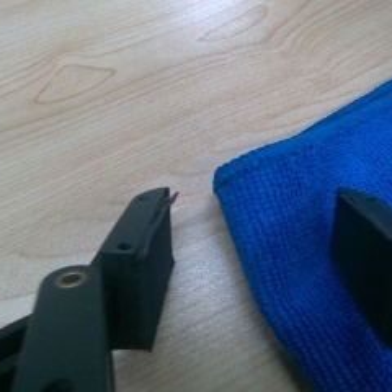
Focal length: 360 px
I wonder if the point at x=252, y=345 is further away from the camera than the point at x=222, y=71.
nope

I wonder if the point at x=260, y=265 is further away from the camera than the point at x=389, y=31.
nope

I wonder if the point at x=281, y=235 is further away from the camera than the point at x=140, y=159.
nope

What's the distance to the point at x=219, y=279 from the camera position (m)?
It's roughly 0.107 meters from the lens.

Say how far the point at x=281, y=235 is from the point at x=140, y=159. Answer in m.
0.057 meters or so.

